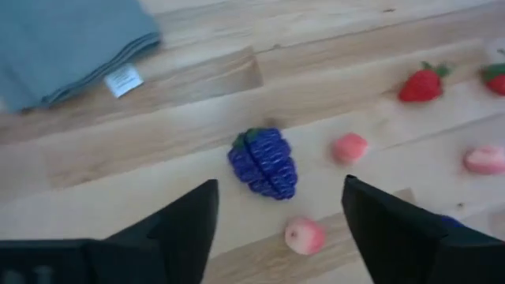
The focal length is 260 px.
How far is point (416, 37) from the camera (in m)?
0.272
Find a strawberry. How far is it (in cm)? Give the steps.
Pixel: (421, 90)
Opposite edges: (412, 76), (441, 93)
Size in pixels = √((441 - 412)² + (93 - 76)²) = 34 px
True size ≈ 3.0 cm
Distance from the camera = focal length · true size / size in pixels = 260 · 3.0 / 34 = 22.9 cm
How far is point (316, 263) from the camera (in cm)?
22.8
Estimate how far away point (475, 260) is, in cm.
4.8
